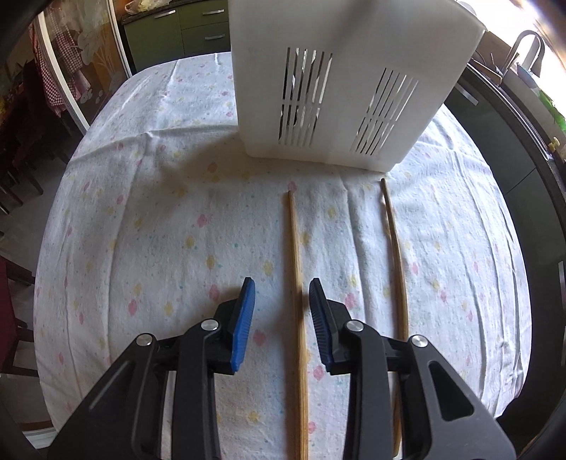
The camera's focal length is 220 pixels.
the surface at [316, 115] depth ... 0.125 m
measured depth of the tablecloth @ [148, 226] ... 0.140 m
camera range to the surface at [343, 271] ... 0.137 m
additional distance the surface at [437, 158] beyond the chopstick @ [296, 276] ... 0.061 m
the surface at [338, 397] z-depth ... 0.104 m
sensor-to-surface at [454, 204] distance ... 0.172 m
measured depth of the surface at [252, 376] ... 0.108 m
